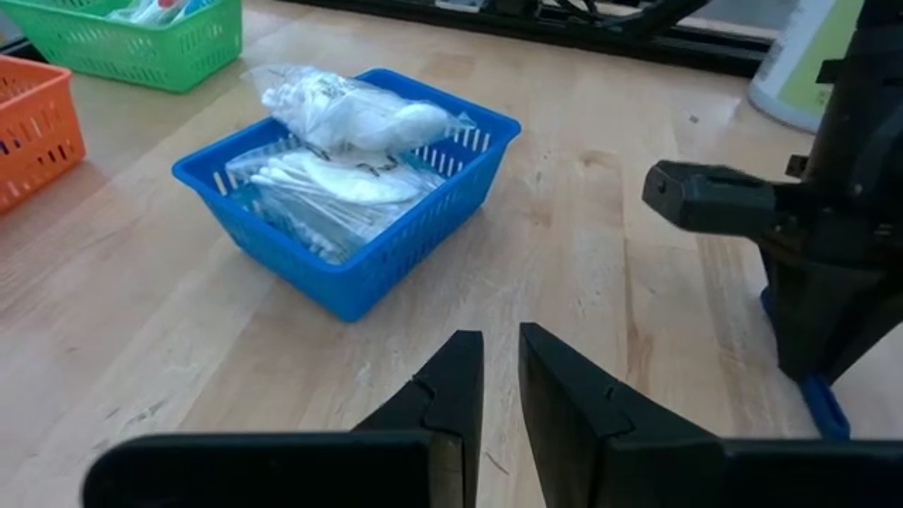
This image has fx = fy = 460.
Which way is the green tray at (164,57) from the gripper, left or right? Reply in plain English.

Horizontally, the green tray at (164,57) is offset from the gripper to the left.

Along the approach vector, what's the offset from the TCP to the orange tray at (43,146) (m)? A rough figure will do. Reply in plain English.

The approach-axis offset between the TCP and the orange tray at (43,146) is 0.18 metres.

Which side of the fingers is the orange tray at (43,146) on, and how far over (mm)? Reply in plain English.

The horizontal offset in the image from the tool tip to the orange tray at (43,146) is 255 millimetres left.

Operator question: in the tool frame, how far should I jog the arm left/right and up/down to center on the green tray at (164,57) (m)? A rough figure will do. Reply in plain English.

The alignment correction needed for the green tray at (164,57) in the tool frame is 0.23 metres left and 0.08 metres up.

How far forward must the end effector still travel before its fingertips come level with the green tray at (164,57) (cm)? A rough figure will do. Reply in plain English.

Moving straight along its axis, the tool tip reaches the level of the green tray at (164,57) after 28 centimetres.

